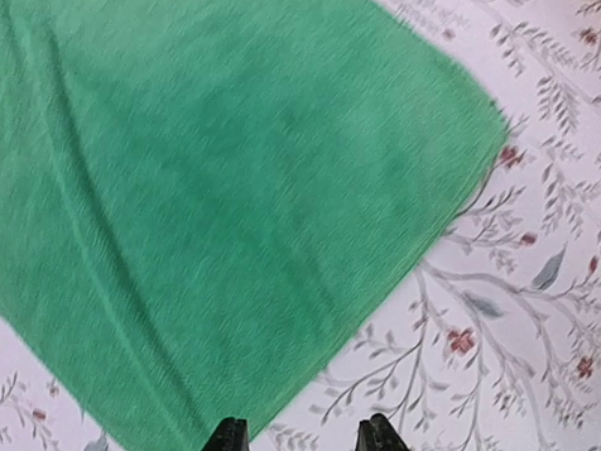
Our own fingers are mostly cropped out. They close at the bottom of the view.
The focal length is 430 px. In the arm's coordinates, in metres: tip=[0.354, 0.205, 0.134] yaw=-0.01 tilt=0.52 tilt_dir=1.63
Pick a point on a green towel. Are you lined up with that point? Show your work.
Green towel: pixel (187, 156)
Where the gripper would land: (310, 333)
Gap right in the picture ≈ -0.064 m
Gap up in the picture ≈ 0.095 m
Picture right, in the arm's axes = (cos(yaw), sin(yaw)) = (cos(-0.01), sin(-0.01)) = (1.000, -0.010)
Picture up, in the arm's axes = (-sin(yaw), cos(yaw)) = (0.010, 1.000)
Move = gap right × picture right + gap up × picture up = -0.064 × (1.000, -0.010) + 0.095 × (0.010, 1.000) = (-0.063, 0.096) m
Target = tip + move = (0.354, 0.205) + (-0.063, 0.096) = (0.291, 0.301) m
Length of the move = √((-0.063)² + 0.096²) = 0.115 m
Lined up (within 0.02 m)? 0.115 ≥ 0.02, so no
